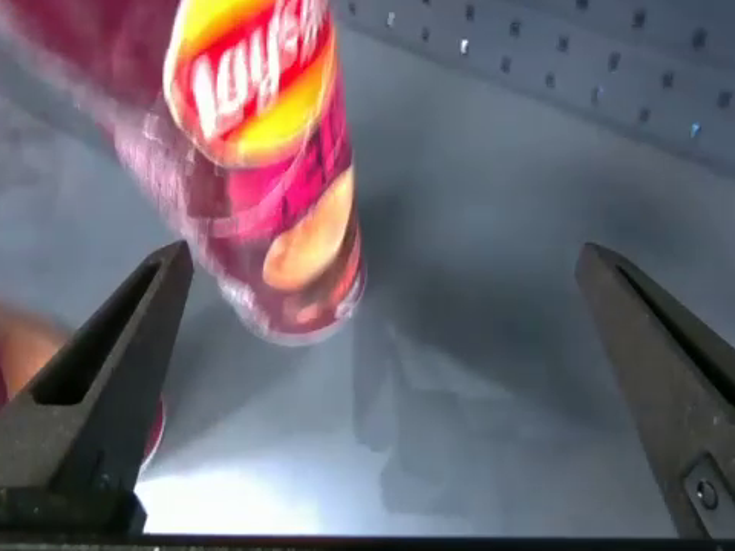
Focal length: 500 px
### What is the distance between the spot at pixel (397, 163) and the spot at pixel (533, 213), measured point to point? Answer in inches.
about 2.8 inches

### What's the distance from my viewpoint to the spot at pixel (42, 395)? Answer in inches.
about 2.9 inches

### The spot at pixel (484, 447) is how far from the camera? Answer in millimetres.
about 204 millimetres

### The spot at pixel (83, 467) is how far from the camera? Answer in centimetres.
about 6.8 centimetres

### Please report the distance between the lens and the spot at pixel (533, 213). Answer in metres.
about 0.249 metres

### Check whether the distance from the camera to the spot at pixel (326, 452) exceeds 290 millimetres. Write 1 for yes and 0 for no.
0

